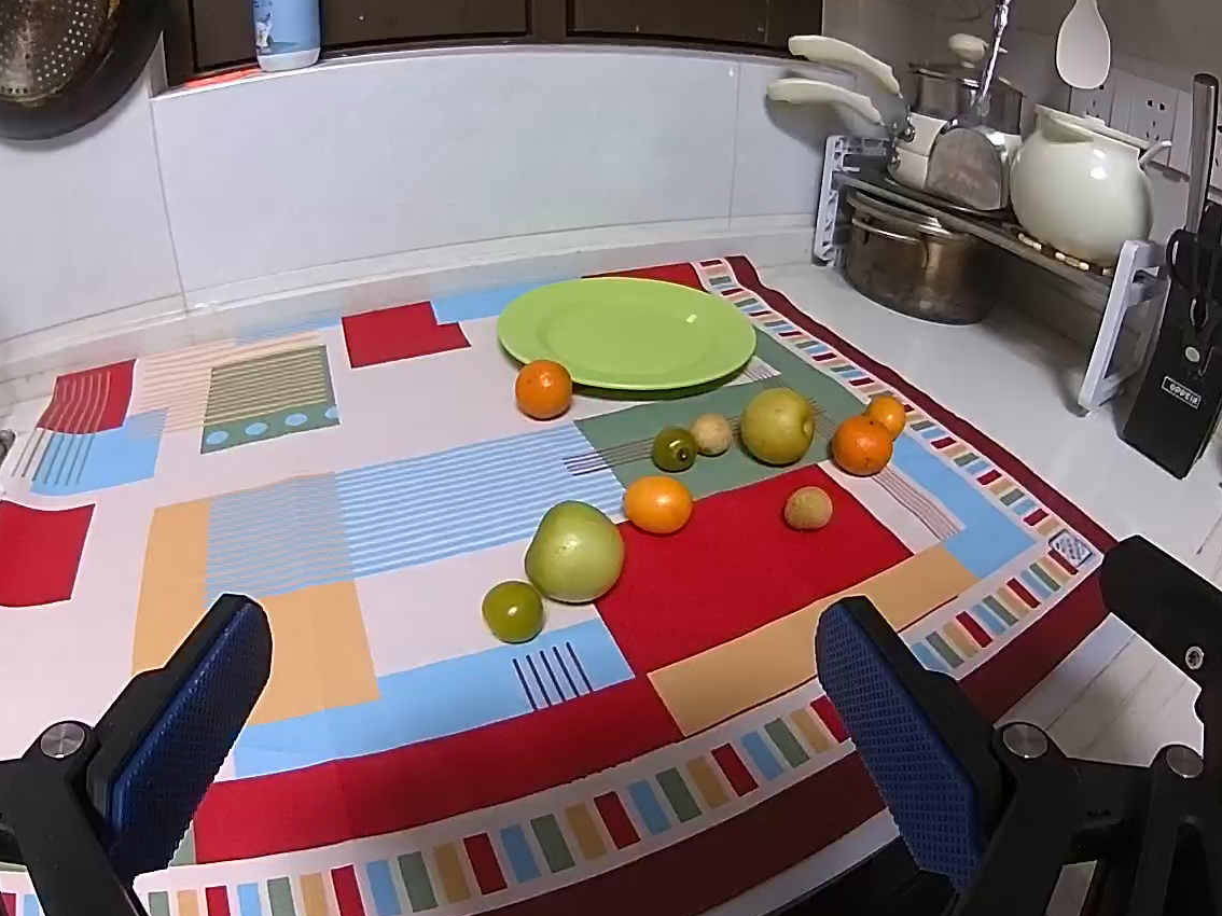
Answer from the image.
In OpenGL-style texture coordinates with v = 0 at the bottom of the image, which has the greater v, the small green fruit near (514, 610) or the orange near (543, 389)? The orange
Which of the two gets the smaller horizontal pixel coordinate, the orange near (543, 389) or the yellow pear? The orange
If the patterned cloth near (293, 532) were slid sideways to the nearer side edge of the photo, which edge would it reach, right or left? Left
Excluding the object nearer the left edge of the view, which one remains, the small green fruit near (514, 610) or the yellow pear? The yellow pear
